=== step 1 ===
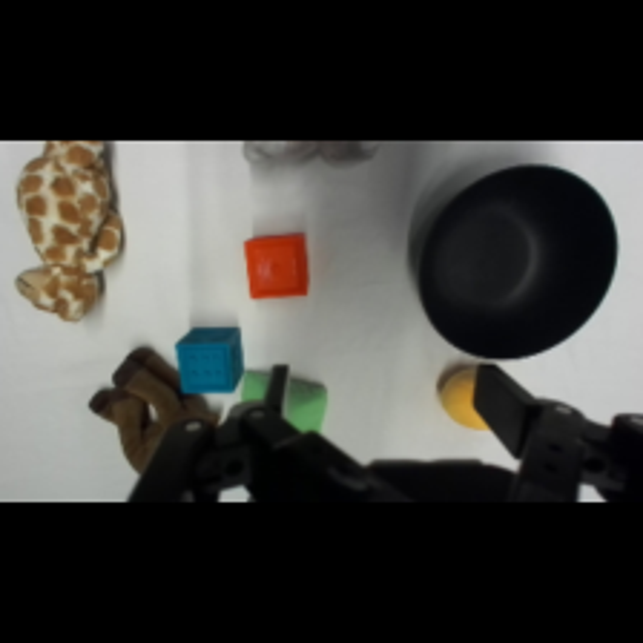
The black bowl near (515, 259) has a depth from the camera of 36.7 centimeters.
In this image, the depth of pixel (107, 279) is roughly 38.3 centimeters.
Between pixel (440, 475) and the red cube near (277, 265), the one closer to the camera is pixel (440, 475).
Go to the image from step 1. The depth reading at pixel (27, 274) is 32.2 centimeters.
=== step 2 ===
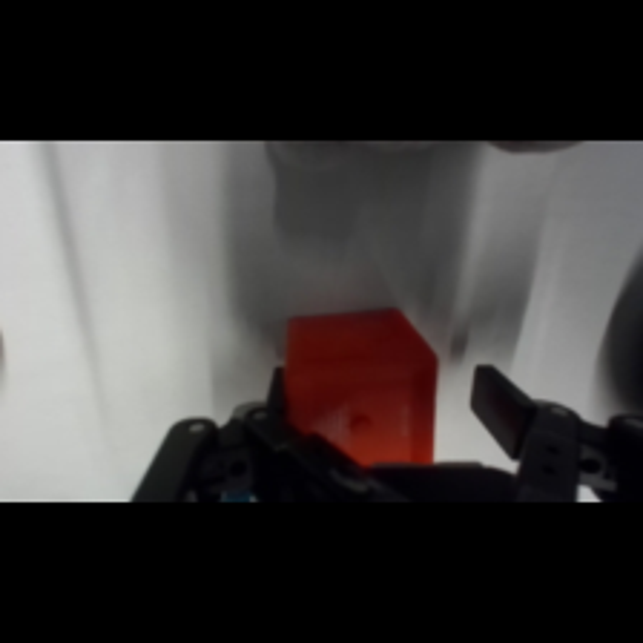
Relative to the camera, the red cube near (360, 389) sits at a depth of 11.8 centimeters.
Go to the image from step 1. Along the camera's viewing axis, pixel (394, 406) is 42.4 centimeters out.
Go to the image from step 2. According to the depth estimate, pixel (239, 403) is 18.1 centimeters from the camera.
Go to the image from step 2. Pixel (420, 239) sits 15.4 centimeters from the camera.
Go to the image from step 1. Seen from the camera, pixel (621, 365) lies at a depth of 40.5 centimeters.
